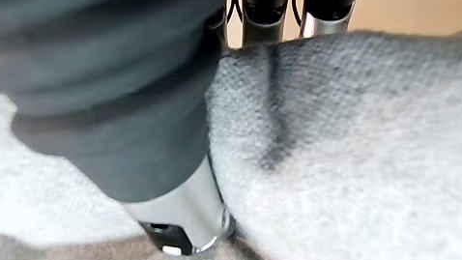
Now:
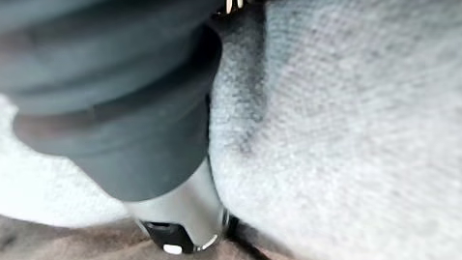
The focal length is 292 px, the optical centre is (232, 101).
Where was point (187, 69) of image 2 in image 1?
on the gripper
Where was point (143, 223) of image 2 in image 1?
on the gripper
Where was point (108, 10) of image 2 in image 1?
on the gripper
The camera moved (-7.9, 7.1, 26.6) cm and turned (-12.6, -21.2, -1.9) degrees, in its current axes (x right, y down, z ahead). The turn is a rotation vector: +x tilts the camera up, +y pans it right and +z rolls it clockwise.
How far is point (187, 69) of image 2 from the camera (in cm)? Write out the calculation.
Same point in image 1: it moves with the camera, so can't triangulate
Depth ≈ 6.3 cm
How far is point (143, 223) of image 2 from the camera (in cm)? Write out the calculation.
Same point in image 1: it moves with the camera, so can't triangulate
Depth ≈ 8.2 cm
